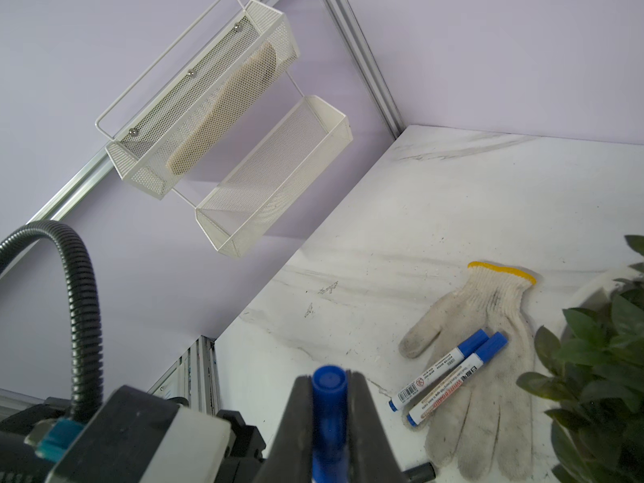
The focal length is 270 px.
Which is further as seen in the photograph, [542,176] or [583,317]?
[542,176]

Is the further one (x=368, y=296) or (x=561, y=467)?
(x=368, y=296)

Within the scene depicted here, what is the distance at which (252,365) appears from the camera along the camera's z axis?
0.542 metres

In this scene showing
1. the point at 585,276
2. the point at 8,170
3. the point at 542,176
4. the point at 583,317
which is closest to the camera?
the point at 583,317

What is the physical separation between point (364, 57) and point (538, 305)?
1.838 ft

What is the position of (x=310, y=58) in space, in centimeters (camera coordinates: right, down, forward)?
(-2.5, -36.5, 56.6)

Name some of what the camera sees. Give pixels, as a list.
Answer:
- black cap [420,473]

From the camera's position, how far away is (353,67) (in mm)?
612

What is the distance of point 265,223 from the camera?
512 millimetres

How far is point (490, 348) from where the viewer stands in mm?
296

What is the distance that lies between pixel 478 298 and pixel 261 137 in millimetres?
491

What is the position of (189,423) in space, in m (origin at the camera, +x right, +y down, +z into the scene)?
(-0.048, 0.062, 0.102)

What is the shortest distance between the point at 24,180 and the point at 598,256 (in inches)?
32.32

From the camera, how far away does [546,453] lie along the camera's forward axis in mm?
241

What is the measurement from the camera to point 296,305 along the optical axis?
55.9cm

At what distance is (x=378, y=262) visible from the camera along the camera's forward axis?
1.597 ft

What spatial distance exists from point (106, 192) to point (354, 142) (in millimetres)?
534

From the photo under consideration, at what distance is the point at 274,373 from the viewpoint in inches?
19.43
